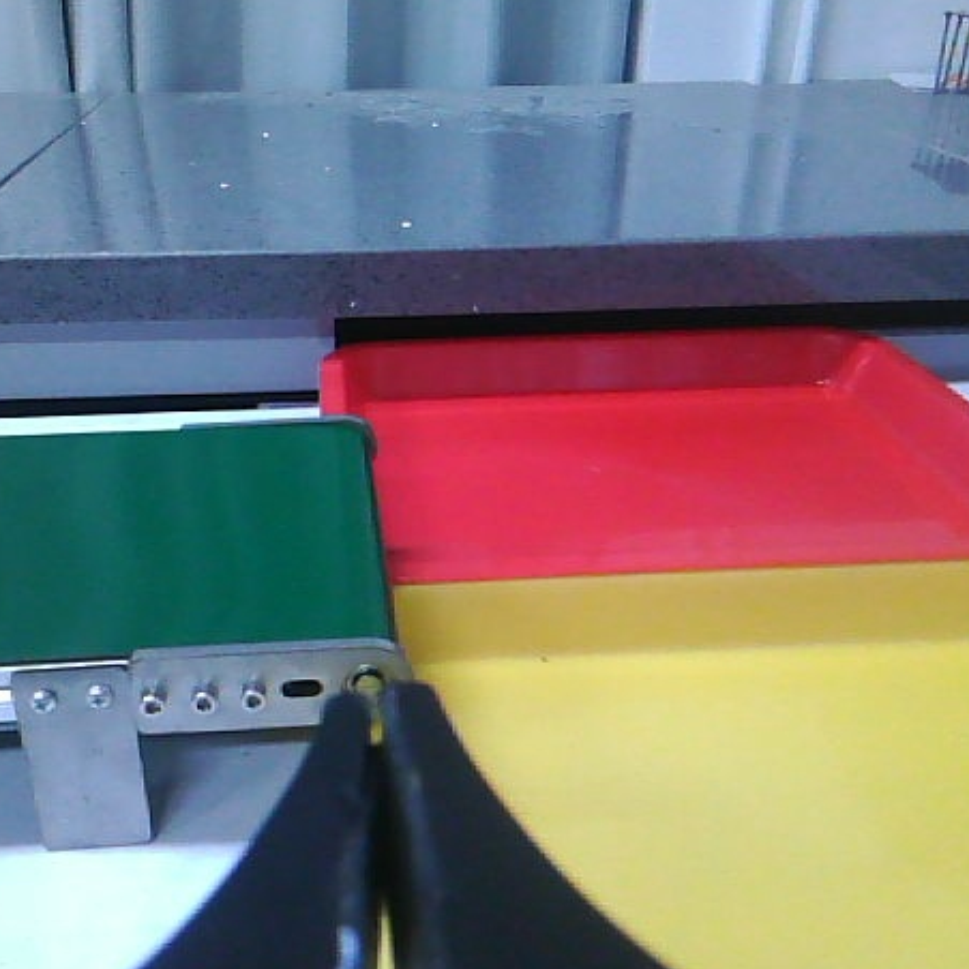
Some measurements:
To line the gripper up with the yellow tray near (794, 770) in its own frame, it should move 14 cm to the right and 14 cm down.
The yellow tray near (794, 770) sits 28 cm from the gripper's fingertips.
